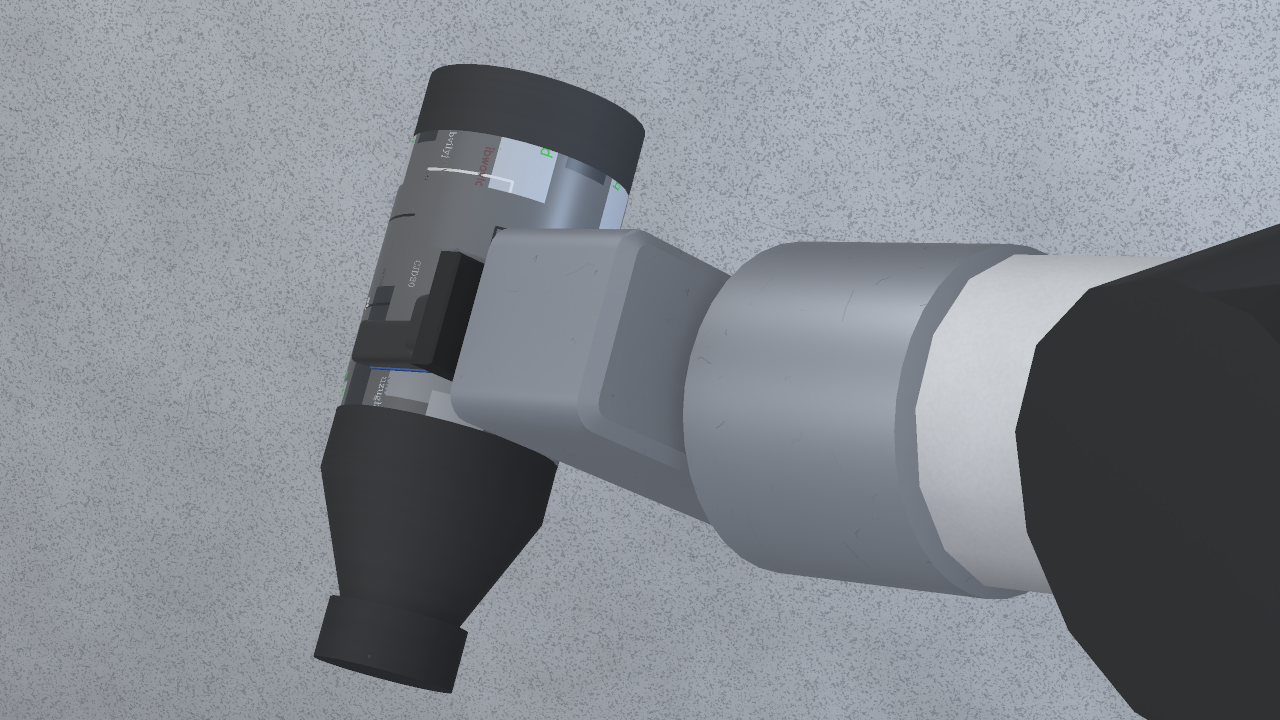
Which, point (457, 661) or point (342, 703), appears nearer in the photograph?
point (457, 661)

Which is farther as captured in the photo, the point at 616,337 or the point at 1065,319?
the point at 616,337

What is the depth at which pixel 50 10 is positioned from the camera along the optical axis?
3.822 ft

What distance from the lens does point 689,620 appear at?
46.92 inches

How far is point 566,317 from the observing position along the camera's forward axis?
1.659 feet

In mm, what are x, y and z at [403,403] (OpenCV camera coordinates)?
(-49, 9, 574)

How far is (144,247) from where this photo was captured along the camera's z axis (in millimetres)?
1200

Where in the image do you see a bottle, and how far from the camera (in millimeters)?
(401, 431), 573 millimeters

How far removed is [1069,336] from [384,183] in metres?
0.740

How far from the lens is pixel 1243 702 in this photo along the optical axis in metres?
0.422

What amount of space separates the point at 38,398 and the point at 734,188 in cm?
35.1

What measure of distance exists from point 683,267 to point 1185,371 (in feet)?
0.404

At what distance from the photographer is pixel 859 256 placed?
502 mm

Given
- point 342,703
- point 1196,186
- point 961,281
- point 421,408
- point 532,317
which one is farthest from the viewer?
point 342,703

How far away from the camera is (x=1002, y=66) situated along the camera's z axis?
3.430 ft

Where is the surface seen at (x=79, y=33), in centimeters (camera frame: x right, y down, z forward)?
(-23.3, -13.6, 116.5)

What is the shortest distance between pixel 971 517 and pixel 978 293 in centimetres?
3.8

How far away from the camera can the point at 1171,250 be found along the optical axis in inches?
41.53
